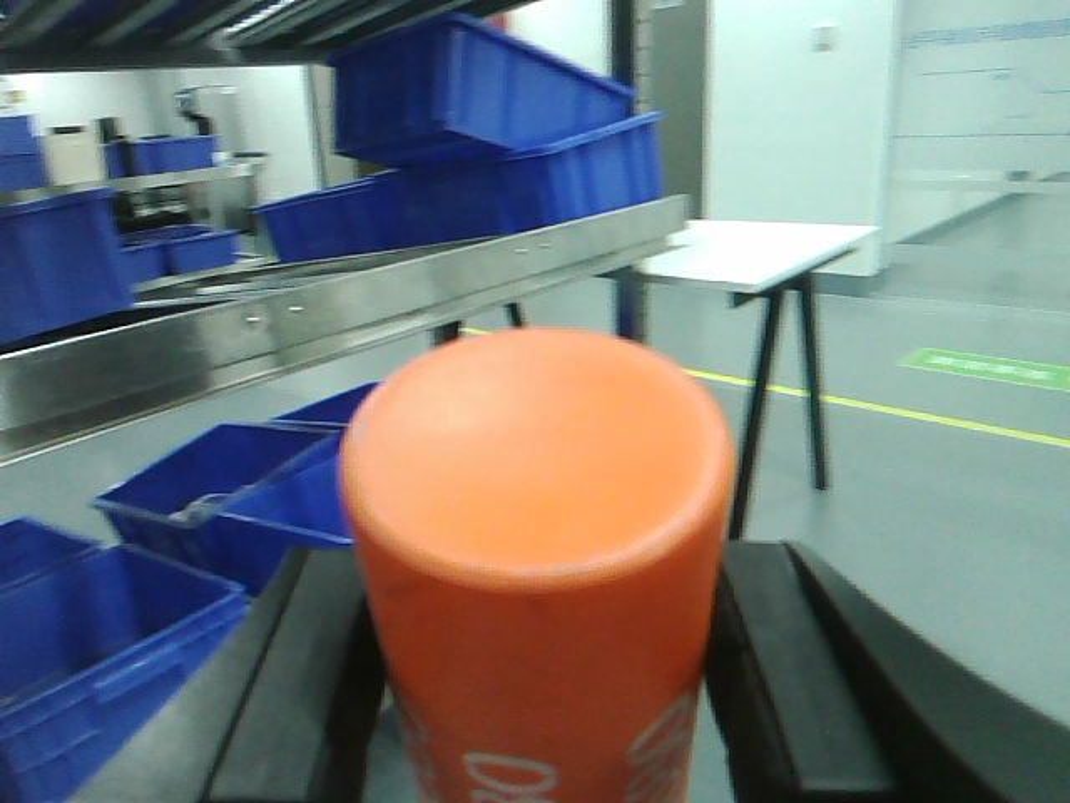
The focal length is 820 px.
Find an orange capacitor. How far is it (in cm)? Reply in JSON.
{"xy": [539, 536], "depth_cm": 7.6}
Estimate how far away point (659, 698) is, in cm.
8.7
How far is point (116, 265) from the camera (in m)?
0.96
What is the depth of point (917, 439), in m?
3.08
